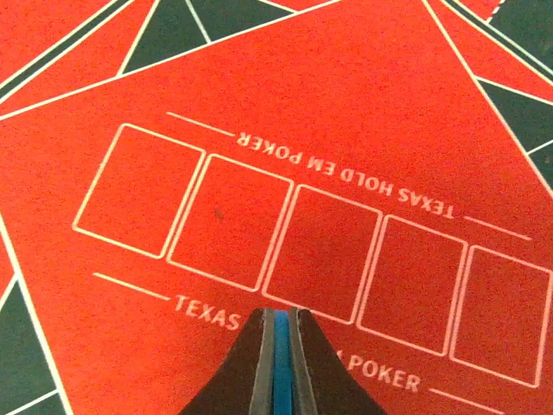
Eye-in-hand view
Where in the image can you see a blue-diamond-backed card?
Blue-diamond-backed card not found
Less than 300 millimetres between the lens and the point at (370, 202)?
Yes
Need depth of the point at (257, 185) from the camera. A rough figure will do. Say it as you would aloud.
One hundred thirty-three millimetres
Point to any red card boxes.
(320, 251)
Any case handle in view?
No
